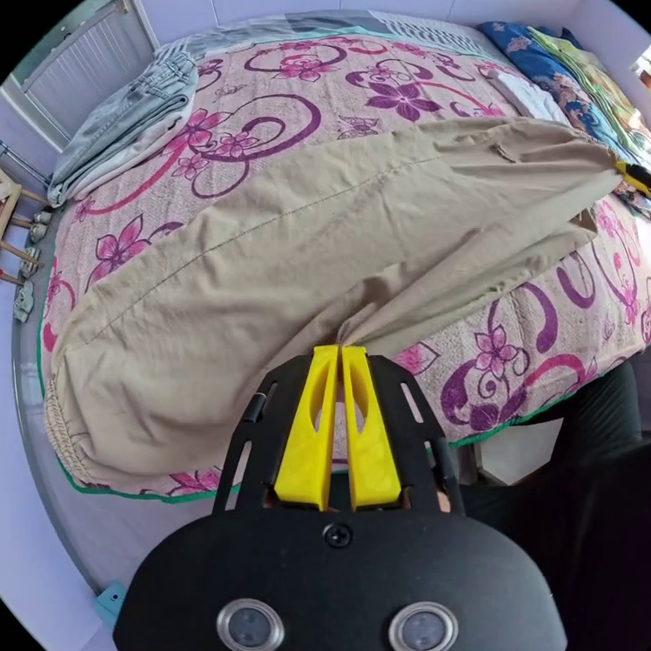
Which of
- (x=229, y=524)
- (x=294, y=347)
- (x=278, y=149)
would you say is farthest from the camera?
(x=278, y=149)

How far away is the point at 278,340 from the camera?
28.2cm

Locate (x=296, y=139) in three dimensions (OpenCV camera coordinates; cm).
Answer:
(-5.9, -33.8, 37.5)

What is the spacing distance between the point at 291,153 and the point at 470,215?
1.035 feet

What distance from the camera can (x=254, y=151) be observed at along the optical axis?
371 mm

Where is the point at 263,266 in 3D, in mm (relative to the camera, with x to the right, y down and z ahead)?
(-75, -71, 287)

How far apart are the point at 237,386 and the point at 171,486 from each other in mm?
216

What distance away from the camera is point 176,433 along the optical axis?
0.254 m

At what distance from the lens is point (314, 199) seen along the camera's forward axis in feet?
1.036

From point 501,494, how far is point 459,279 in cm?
37.5

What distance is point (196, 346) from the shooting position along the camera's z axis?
0.266 metres

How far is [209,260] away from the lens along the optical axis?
0.277 metres

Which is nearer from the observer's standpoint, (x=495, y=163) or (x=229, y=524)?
(x=229, y=524)

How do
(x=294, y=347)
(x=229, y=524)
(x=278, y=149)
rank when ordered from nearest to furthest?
(x=229, y=524) → (x=294, y=347) → (x=278, y=149)

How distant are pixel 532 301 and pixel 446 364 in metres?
0.196

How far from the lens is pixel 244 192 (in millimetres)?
301

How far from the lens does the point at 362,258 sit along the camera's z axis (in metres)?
0.304

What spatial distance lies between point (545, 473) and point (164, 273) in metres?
0.779

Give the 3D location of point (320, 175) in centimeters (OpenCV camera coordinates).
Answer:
(-1.0, -22.0, 32.4)

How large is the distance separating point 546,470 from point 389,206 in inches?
24.97

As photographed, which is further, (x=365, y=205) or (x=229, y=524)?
(x=365, y=205)

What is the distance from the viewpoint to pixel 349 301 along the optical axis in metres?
0.292

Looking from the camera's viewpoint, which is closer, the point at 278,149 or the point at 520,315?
the point at 520,315
